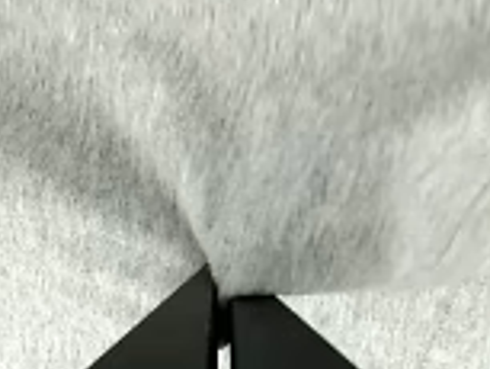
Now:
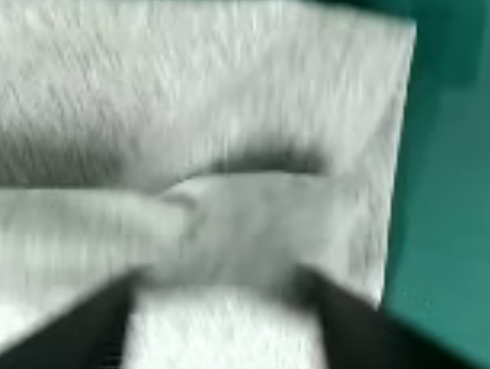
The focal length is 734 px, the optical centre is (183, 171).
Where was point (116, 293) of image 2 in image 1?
on the gripper
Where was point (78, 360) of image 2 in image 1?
on the gripper
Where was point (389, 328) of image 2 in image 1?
on the gripper
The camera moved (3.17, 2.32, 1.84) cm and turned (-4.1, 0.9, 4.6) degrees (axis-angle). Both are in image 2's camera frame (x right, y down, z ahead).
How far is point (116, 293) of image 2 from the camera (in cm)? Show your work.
Match in image 1: it moves with the camera, so can't triangulate
Depth by eye: about 14.8 cm
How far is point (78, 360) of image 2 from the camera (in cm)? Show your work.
Match in image 1: it moves with the camera, so can't triangulate
Depth by eye: about 11.8 cm
